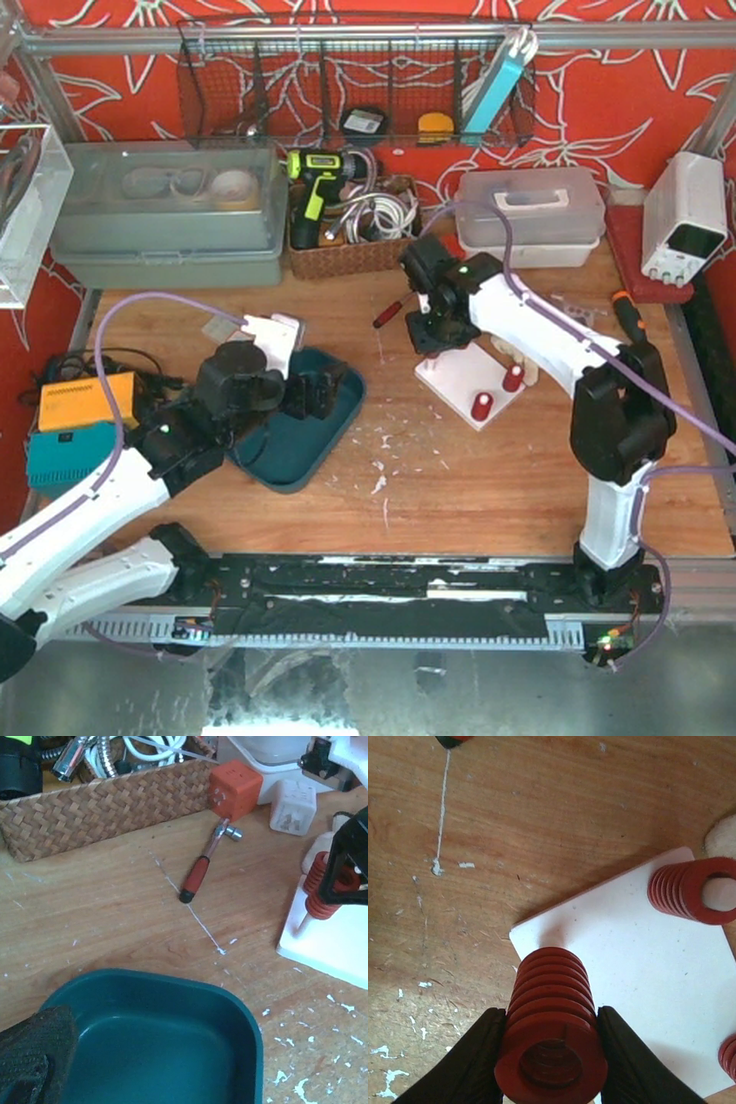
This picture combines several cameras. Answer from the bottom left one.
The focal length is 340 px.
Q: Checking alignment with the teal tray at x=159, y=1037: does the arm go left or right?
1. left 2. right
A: 1
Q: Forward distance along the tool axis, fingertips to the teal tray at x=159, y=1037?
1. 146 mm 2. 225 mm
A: 1
